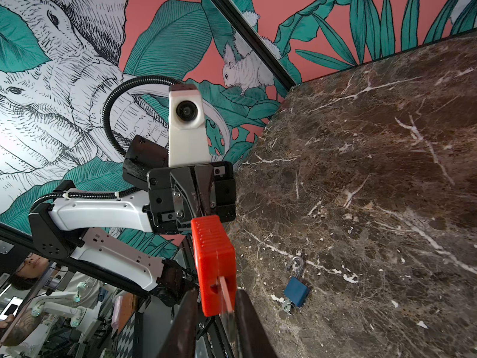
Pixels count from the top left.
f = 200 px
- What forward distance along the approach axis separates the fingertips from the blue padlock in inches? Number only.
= 6.7
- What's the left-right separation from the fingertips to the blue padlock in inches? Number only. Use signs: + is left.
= -5.8
